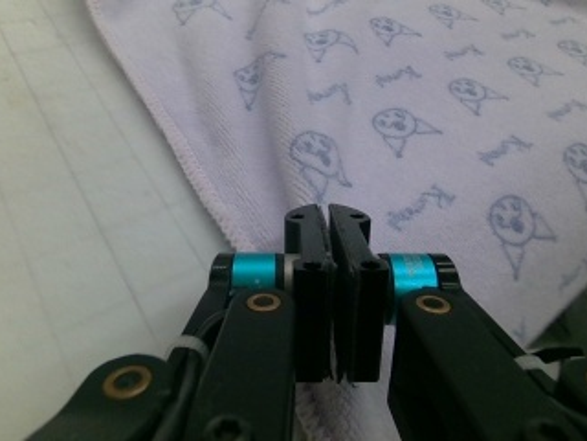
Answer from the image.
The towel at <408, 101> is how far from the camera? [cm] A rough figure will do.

19 cm

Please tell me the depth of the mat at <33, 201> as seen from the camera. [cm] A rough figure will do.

12 cm

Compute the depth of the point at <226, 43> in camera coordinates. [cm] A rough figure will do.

18 cm

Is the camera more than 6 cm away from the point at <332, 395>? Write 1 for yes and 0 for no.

1

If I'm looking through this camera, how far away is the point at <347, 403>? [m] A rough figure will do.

0.09 m

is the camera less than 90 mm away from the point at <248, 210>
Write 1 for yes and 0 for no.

0

